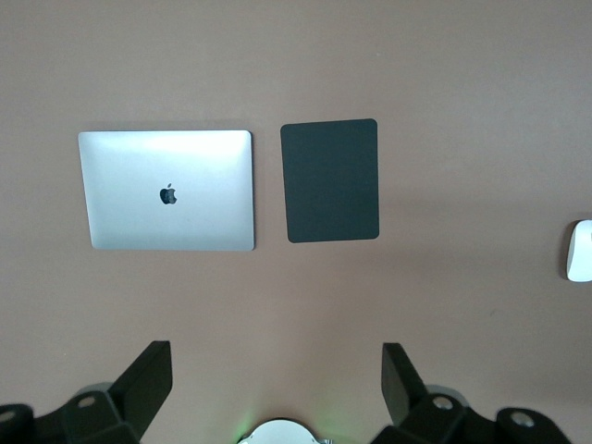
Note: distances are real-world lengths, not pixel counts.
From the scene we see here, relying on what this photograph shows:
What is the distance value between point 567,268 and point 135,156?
78.8 centimetres

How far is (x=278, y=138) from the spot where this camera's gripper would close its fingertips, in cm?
50.0

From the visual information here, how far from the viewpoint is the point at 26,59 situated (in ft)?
1.977

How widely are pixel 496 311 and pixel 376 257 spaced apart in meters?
0.251

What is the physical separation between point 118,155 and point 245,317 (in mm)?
372

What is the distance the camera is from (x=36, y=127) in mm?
625

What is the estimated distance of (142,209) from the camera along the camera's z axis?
25.22 inches

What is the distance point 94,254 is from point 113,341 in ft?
0.591

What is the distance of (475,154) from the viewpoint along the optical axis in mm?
611

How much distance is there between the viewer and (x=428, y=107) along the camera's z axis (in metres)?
0.598

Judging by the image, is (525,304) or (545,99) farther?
(525,304)

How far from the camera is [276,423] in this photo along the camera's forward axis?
721mm

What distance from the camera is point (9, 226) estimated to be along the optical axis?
2.179 ft

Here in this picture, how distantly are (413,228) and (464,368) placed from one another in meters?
0.305

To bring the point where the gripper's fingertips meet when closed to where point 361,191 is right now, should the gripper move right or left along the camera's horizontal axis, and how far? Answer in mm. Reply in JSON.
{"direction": "right", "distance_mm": 119}

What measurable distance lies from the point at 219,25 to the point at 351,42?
21.8 centimetres

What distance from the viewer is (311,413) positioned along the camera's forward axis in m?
0.727

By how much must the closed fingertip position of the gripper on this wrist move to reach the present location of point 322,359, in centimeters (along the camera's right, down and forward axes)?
(5.6, 19.9, 53.6)

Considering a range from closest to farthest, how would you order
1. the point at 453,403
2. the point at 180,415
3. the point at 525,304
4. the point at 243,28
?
1. the point at 453,403
2. the point at 243,28
3. the point at 525,304
4. the point at 180,415

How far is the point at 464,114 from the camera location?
59.8 centimetres

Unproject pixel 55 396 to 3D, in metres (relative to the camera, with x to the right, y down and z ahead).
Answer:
(-0.504, 0.353, 0.737)

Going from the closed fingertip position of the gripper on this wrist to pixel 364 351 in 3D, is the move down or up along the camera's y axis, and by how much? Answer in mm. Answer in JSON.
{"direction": "down", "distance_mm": 182}

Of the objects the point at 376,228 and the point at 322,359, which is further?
the point at 322,359

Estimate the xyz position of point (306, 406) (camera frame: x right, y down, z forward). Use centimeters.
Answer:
(1.6, 36.6, 72.3)

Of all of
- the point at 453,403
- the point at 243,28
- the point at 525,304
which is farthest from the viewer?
the point at 525,304

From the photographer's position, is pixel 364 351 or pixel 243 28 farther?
pixel 364 351

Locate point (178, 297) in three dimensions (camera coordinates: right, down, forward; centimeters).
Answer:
(-22.9, 13.6, 68.3)
